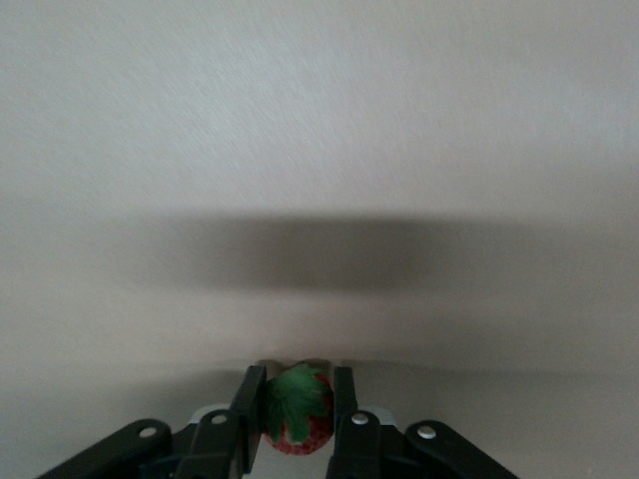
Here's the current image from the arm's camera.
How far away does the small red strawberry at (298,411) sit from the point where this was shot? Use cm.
The range from the camera to the small red strawberry at (298,411) is 13.3cm.
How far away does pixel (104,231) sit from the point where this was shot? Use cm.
The range from the camera to pixel (104,231) is 15.0cm.
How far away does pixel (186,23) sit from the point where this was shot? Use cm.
The range from the camera to pixel (186,23) is 13.9cm.
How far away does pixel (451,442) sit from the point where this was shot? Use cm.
The range from the camera to pixel (451,442) is 10.5cm.
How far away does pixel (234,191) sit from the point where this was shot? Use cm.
The range from the camera to pixel (234,191) is 15.0cm.
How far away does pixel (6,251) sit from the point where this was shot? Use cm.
The range from the camera to pixel (6,251) is 15.0cm.
